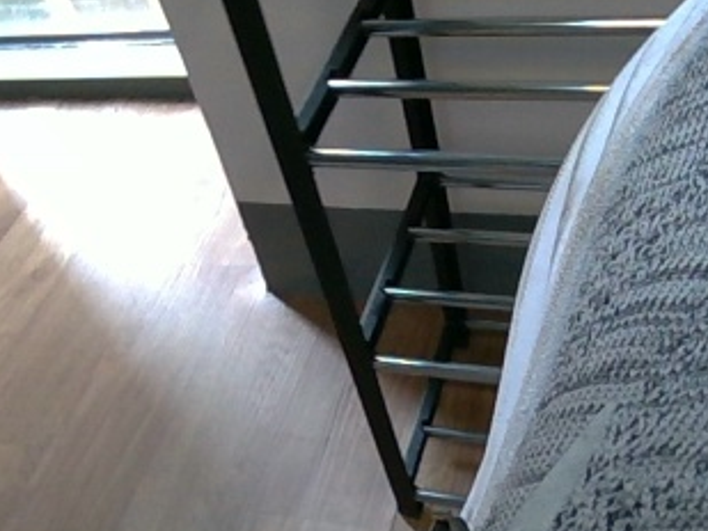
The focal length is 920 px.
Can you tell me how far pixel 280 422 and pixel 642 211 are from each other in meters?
0.715

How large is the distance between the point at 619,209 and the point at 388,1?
18.95 inches

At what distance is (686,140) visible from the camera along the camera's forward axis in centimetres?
11.2

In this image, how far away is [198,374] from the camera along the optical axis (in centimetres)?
86.9

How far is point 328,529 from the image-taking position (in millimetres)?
709

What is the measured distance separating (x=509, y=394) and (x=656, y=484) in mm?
52

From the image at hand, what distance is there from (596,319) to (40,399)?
0.871 meters

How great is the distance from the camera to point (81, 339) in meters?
0.945

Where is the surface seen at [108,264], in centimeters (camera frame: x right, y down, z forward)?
(-27.1, 0.0, 103.0)

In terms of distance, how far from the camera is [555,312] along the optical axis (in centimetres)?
11.4

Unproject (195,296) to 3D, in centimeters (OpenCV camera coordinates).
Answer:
(-16.3, 3.3, 95.7)

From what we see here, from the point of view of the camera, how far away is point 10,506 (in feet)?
2.643

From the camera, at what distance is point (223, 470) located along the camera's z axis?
30.61 inches

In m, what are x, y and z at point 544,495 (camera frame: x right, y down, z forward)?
(0.018, 0.022, 0.086)

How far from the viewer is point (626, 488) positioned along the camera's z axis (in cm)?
7.9

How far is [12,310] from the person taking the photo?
39.76 inches

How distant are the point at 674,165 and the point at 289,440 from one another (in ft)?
2.293

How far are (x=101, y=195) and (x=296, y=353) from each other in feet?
1.334
